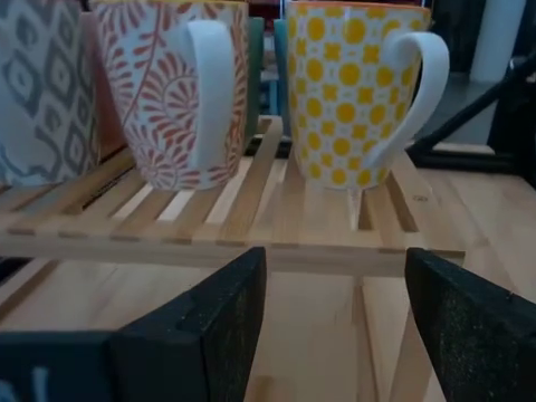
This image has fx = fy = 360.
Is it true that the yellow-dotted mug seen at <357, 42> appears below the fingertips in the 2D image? no
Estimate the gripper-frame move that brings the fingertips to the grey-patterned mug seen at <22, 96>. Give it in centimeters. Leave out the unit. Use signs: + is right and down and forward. -16.7, -4.4, 10.6
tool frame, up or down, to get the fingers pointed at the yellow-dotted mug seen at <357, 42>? up
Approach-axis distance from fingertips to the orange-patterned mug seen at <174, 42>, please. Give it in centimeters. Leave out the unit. 9.5
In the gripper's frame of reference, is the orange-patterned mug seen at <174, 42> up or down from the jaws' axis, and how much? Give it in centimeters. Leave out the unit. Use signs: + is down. -6.9
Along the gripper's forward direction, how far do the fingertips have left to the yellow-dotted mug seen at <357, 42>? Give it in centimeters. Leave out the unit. 10.1
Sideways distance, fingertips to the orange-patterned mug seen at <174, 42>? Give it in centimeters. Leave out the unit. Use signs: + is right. -7.7
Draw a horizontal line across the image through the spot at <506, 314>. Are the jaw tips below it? no
